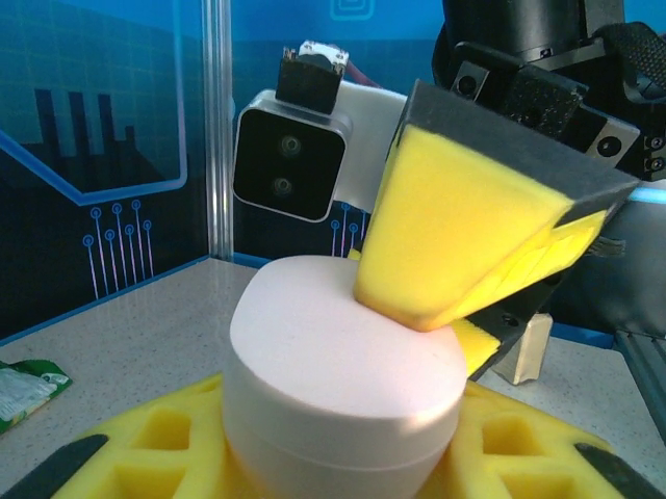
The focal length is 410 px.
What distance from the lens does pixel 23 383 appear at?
38.8 centimetres

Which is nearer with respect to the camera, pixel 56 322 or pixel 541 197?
pixel 541 197

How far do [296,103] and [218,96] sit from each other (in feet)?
2.247

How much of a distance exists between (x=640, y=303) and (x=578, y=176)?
661mm

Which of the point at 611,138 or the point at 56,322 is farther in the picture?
the point at 56,322

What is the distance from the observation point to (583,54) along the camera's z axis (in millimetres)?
169

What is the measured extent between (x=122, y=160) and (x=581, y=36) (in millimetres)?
637

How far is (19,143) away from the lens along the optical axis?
497 mm

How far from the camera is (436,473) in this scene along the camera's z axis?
0.201 ft

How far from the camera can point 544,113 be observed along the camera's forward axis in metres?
0.116

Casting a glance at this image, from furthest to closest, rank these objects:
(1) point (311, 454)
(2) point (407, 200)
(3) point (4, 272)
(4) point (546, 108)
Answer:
1. (3) point (4, 272)
2. (4) point (546, 108)
3. (2) point (407, 200)
4. (1) point (311, 454)

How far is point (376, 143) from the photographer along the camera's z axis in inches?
6.33

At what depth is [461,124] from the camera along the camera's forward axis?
0.081 metres

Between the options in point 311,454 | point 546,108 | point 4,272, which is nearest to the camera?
point 311,454

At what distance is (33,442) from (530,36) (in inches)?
18.24

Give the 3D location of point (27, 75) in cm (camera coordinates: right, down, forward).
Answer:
(-37.6, -21.4, 49.4)

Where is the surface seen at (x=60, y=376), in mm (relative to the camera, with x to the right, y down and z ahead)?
(-284, 134, 418)

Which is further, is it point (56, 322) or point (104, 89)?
point (104, 89)

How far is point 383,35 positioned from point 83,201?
0.522 metres

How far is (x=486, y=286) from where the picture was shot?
0.237 feet

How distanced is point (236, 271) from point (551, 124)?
67.8cm

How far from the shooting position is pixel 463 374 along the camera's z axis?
0.061 m

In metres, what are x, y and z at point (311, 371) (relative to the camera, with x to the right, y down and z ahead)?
(-0.003, 0.016, 0.054)
